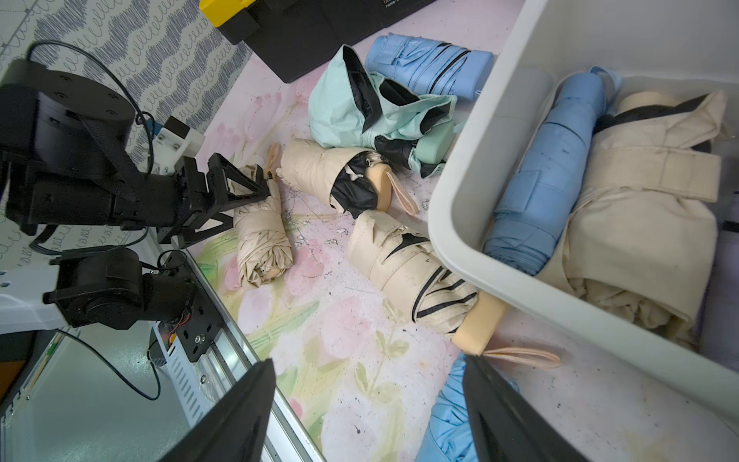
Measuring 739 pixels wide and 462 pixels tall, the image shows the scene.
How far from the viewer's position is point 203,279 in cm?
42.8

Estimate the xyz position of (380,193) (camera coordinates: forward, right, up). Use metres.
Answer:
(0.288, 0.017, 0.033)

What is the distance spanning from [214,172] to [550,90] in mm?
349

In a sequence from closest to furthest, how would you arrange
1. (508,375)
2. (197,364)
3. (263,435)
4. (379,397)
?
(263,435), (508,375), (379,397), (197,364)

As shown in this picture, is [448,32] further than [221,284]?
No

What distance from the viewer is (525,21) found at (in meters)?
0.141

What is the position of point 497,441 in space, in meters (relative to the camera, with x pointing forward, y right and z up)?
(0.077, 0.039, -0.060)

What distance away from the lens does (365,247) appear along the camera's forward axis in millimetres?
263

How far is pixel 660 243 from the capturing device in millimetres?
155

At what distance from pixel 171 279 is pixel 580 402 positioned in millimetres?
505

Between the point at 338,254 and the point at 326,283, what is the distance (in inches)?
1.44

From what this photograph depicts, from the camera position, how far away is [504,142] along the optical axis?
0.541ft

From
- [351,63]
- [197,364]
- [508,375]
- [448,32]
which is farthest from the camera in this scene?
[197,364]

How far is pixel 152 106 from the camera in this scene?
0.529 m

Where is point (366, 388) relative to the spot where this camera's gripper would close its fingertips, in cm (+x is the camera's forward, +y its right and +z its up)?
(17.0, 0.0, -10.5)

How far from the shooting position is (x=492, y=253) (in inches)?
7.54

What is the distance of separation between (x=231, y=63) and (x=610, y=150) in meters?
0.703

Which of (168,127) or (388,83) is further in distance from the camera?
(168,127)

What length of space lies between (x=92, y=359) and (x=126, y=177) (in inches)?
19.00

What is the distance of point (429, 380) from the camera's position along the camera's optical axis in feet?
0.796

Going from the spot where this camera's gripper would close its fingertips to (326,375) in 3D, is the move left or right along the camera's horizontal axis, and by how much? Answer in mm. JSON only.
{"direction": "left", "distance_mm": 44}

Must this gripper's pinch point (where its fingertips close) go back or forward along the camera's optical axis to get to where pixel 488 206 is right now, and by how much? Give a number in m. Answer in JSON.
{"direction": "forward", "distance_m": 0.091}

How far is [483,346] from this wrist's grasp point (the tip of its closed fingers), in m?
0.148

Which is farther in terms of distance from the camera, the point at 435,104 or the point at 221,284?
the point at 221,284

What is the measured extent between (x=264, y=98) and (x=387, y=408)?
0.520m

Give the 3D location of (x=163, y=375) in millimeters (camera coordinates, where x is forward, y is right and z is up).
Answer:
(399, -313, -216)

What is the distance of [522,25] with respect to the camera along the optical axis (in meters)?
0.141
